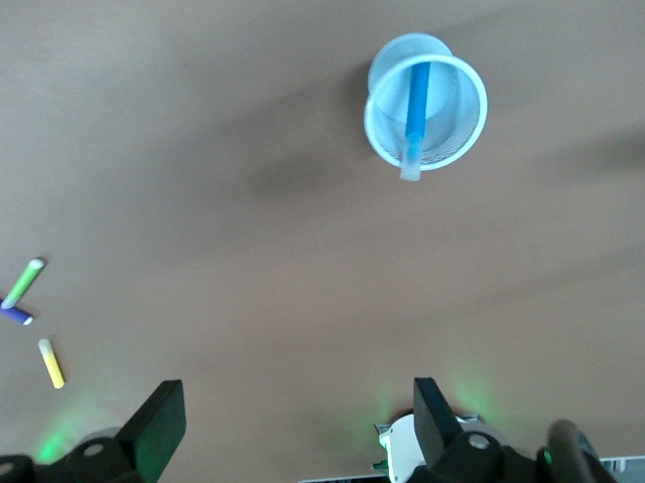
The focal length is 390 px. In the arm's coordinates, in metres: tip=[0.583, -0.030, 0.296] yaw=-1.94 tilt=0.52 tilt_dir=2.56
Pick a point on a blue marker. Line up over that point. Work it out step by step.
Blue marker: at (415, 114)
Going straight down, the gripper lands at: (345, 133)
Error right in the image: about 0.062 m
Error up in the image: about 0.042 m
Image right, in the arm's axes = (cos(yaw), sin(yaw)) = (cos(-1.94), sin(-1.94)) = (-0.361, -0.933)
Image up, in the arm's axes = (-sin(yaw), cos(yaw)) = (0.933, -0.361)
Move = error right * image right + error up * image up = 0.062 * (-0.361, -0.933) + 0.042 * (0.933, -0.361) = (0.017, -0.073) m
Target = tip + move = (0.583, -0.030) + (0.017, -0.073) = (0.600, -0.103) m
Distance to move = sqrt(0.017^2 + (-0.073)^2) = 0.075 m
Lined up to begin with (within 0.02 m)? 0.075 >= 0.02, so no
